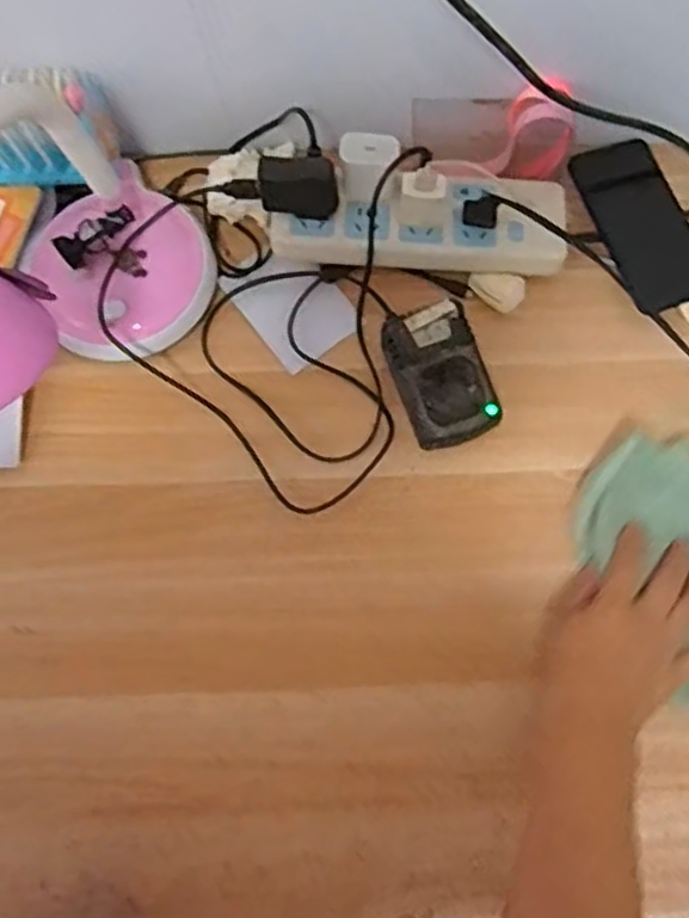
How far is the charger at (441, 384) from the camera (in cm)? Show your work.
Endpoints: (413, 311), (464, 444)
Real size ≈ 10.8 cm
Apparent size = √((464 - 413)² + (444 - 311)²) = 142 px
Focal length ≈ 820 px
Distance from the camera = focal length × real size / apparent size = 820 × 10.8 / 142 = 62.4 cm
